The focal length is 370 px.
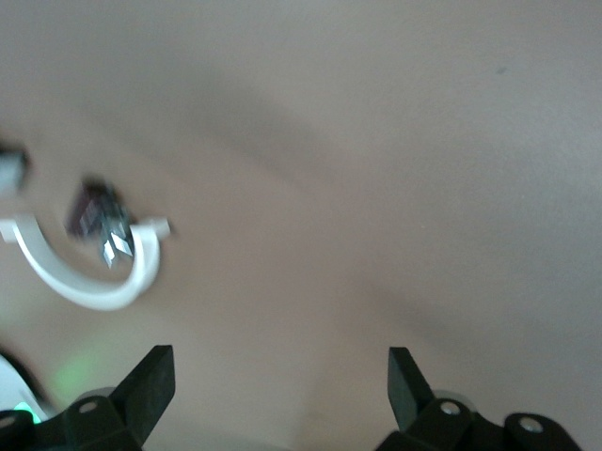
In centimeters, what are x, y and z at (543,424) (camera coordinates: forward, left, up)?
(9.7, -6.4, -5.2)

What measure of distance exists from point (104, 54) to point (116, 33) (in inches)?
0.82

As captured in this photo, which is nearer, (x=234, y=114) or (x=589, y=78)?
(x=589, y=78)

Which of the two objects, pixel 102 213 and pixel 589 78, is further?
pixel 102 213

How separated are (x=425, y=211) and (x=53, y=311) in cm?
45.5

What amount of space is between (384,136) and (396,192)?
4.5cm

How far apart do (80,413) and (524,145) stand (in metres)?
0.289

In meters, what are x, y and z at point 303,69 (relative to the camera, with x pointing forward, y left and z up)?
(0.270, 0.000, 0.119)

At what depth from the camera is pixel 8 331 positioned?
0.488 meters

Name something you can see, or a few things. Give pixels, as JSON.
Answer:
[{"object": "white C-shaped ring", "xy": [87, 281]}]

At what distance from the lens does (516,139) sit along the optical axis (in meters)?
0.254

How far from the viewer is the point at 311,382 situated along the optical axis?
39.4 cm

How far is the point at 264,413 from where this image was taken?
1.420ft

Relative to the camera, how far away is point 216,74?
0.942 ft

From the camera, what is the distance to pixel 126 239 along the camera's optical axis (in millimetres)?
360

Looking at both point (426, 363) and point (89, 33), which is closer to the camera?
point (89, 33)

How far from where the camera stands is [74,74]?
0.317 meters

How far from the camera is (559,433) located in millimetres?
95
